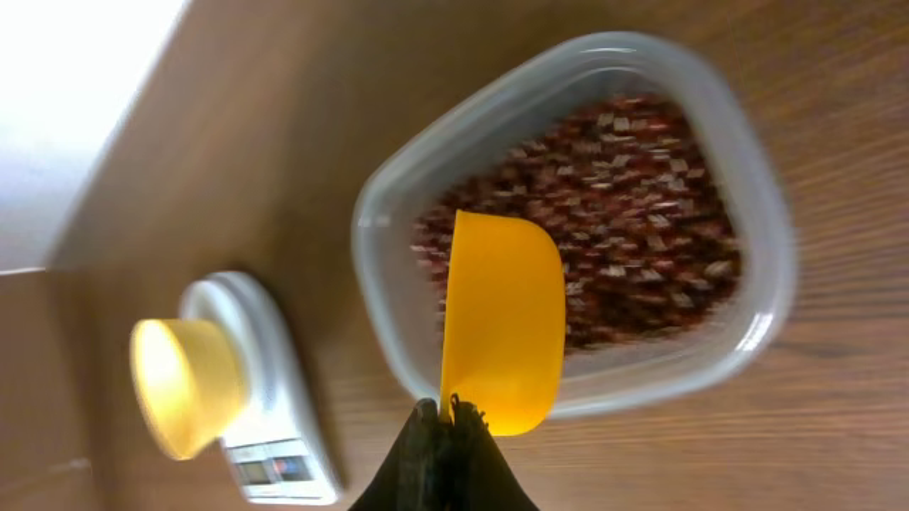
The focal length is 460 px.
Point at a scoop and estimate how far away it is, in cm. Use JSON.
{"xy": [503, 352], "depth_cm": 10.9}
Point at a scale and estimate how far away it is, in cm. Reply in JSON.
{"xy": [273, 446], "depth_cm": 40.5}
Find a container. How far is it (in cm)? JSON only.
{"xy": [611, 63], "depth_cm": 14.0}
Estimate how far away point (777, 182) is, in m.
0.175
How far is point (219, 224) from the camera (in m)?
0.462
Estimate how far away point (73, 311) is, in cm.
87.8
